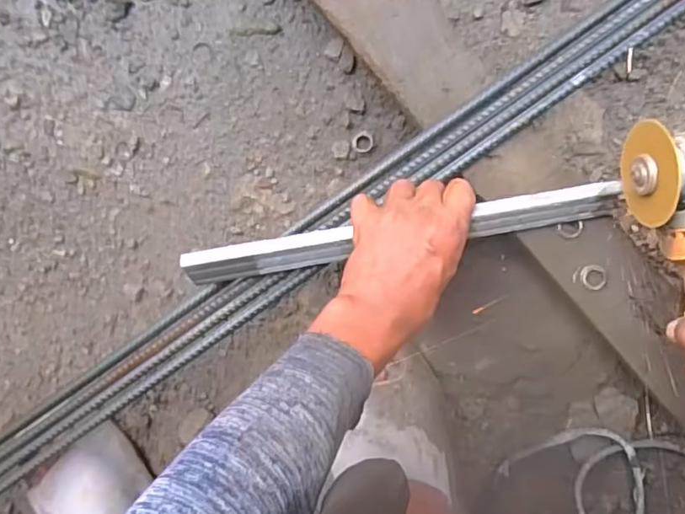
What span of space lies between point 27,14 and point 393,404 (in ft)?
1.743

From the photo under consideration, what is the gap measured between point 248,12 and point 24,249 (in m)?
0.344

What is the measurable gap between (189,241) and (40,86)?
22.0 cm

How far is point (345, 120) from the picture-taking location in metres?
0.552

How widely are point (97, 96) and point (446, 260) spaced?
40.7 centimetres

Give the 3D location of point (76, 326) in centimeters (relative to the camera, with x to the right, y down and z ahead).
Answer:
(-28.6, 7.5, 61.0)

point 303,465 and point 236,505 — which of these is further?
point 303,465

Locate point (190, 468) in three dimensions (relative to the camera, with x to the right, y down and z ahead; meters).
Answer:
(-0.075, 0.105, 0.280)

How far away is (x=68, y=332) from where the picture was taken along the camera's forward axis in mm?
611

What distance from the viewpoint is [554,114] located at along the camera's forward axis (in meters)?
0.526

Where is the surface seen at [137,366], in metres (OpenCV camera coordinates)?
(-0.184, 0.098, 0.509)

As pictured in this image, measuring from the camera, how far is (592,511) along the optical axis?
0.538 metres

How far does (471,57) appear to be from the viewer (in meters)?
0.477

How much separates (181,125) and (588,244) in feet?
1.334

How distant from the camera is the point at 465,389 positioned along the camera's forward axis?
544 mm

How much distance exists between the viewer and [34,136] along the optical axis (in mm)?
592

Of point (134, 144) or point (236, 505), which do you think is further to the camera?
point (134, 144)

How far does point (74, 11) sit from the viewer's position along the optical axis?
0.571m

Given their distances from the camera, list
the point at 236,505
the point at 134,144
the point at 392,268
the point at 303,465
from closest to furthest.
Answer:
the point at 236,505 < the point at 303,465 < the point at 392,268 < the point at 134,144

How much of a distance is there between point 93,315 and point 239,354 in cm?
16.7

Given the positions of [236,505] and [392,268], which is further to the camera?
[392,268]

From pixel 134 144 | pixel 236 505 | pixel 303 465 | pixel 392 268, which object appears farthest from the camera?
pixel 134 144

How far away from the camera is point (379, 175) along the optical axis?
483mm
